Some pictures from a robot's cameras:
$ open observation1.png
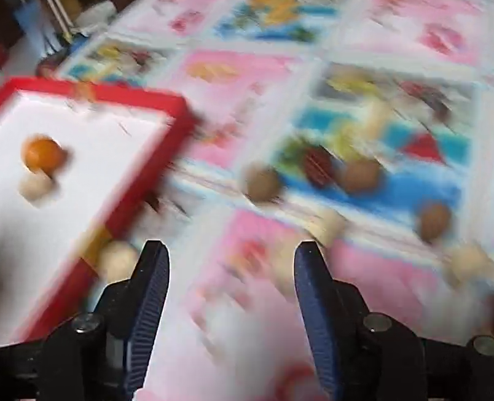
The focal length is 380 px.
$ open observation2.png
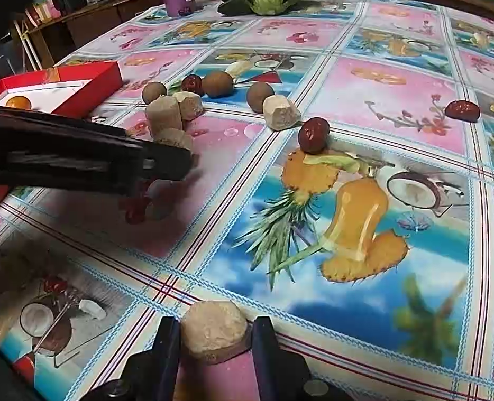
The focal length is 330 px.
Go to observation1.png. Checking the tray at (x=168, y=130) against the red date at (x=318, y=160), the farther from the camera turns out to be the tray.
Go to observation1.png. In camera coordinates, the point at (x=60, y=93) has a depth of 326 millimeters.
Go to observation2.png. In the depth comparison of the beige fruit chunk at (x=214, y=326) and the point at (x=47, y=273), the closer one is the beige fruit chunk at (x=214, y=326).
